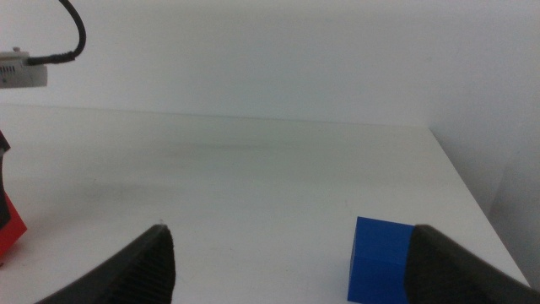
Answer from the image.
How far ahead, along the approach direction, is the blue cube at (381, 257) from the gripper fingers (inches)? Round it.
About 5 inches
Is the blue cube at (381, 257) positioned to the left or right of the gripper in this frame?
Right
